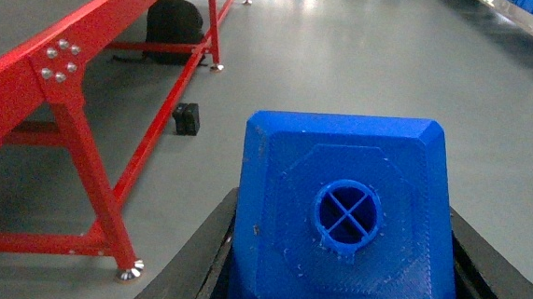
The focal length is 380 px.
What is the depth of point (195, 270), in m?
0.069
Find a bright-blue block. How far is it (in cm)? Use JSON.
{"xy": [343, 236], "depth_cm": 7.2}
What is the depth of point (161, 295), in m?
0.064
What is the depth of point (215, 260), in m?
0.071
